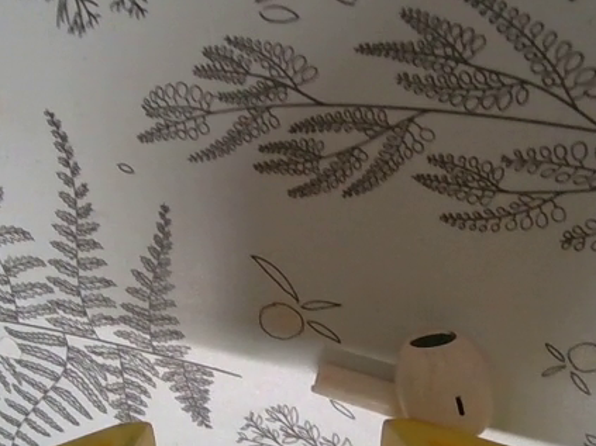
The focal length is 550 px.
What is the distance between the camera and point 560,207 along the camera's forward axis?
8.7 centimetres

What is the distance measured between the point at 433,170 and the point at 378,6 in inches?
1.04

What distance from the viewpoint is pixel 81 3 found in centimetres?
9.4

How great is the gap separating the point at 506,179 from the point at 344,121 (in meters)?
0.027

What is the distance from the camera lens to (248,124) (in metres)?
0.094

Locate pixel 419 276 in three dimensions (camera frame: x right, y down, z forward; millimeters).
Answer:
(20, 9, 95)

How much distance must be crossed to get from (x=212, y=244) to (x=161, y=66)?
0.108 ft

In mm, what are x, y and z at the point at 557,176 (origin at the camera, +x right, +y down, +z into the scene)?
(39, -7, 85)

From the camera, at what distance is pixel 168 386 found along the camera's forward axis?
0.379 feet

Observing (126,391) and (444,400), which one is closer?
(444,400)

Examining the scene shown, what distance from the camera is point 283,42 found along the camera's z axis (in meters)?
0.088

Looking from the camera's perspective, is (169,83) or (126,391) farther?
(126,391)

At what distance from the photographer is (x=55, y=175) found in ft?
0.346

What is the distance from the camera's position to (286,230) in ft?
0.322

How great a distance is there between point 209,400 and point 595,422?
0.072m

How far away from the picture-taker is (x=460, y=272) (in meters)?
0.093

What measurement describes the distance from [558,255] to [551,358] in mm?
19

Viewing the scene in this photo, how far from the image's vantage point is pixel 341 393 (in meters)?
0.106

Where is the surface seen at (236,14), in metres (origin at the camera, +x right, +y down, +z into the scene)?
(-0.010, -0.033, 0.088)
